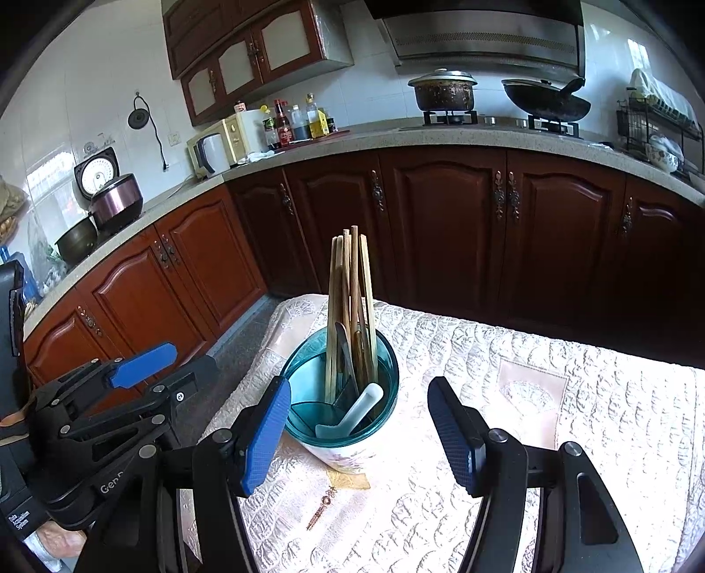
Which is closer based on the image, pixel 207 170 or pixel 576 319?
pixel 576 319

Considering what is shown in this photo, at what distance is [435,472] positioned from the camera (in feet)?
0.850

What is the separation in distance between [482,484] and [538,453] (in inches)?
0.87

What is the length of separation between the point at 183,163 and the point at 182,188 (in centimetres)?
34.8

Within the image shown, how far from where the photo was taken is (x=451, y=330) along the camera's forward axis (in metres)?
0.352

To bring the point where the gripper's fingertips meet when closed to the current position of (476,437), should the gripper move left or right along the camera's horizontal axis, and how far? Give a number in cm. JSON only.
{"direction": "right", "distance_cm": 3.8}

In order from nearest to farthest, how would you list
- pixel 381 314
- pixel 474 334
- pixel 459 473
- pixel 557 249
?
pixel 459 473 < pixel 474 334 < pixel 381 314 < pixel 557 249

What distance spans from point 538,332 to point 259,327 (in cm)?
132.0

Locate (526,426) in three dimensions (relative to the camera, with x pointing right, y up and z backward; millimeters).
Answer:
(211, -140, -264)

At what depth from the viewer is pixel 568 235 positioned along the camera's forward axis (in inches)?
24.09

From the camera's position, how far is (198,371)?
5.53 inches

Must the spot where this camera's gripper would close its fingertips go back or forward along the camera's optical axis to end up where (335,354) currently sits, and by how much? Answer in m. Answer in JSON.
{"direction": "forward", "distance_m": 0.148}

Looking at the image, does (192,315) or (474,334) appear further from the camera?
(192,315)

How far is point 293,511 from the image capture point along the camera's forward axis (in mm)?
246

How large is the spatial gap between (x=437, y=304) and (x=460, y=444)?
1015 millimetres

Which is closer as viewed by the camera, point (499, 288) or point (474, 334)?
point (474, 334)

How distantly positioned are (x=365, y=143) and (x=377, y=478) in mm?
847

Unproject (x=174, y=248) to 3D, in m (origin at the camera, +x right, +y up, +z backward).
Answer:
(-0.762, 0.274, -0.940)

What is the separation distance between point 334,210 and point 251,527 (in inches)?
38.23

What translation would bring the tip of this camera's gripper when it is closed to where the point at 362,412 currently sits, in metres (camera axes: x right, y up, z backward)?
(0.005, -0.044, -0.082)

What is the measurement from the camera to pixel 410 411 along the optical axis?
12.84 inches

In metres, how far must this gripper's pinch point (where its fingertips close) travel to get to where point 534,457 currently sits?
0.087

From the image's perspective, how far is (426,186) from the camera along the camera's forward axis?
75.6cm

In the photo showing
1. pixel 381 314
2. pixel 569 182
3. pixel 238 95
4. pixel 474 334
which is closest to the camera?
pixel 474 334

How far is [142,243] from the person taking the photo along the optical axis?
2.638ft

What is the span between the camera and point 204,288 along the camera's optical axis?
1121 mm

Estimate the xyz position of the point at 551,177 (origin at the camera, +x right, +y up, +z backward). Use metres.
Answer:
(0.550, 0.380, -0.539)
